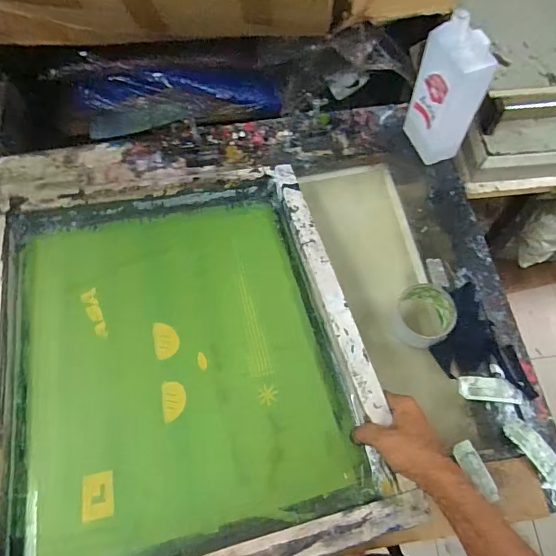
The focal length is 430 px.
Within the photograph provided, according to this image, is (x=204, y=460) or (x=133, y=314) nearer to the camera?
(x=204, y=460)

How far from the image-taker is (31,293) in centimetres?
59.4

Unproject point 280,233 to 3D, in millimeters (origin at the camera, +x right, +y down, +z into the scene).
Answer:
(5, -70, 688)

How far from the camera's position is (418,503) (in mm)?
433

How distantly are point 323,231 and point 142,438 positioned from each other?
1.440 ft

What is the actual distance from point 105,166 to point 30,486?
523mm

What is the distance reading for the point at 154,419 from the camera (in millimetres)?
512

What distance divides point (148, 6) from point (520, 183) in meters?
0.699

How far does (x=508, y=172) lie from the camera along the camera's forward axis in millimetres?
796

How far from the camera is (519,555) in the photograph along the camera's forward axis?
1.209 feet

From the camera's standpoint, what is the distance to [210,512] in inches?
17.83

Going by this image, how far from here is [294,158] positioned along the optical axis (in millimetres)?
763

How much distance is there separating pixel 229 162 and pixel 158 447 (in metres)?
0.491

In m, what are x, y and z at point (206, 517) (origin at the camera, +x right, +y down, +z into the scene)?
(-0.076, 0.256, 0.450)

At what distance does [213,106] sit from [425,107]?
1.722 feet

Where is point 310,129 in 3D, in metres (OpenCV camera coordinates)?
(0.059, -0.262, 0.772)

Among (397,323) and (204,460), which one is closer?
(204,460)

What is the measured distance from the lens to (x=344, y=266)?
0.717 meters

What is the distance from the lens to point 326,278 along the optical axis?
59.2 centimetres

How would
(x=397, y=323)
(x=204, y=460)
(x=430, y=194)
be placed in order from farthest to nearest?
(x=430, y=194) → (x=397, y=323) → (x=204, y=460)

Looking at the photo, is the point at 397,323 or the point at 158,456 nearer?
the point at 158,456

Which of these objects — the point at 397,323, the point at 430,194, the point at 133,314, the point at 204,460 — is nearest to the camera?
the point at 204,460

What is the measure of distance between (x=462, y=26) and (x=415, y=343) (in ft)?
1.442
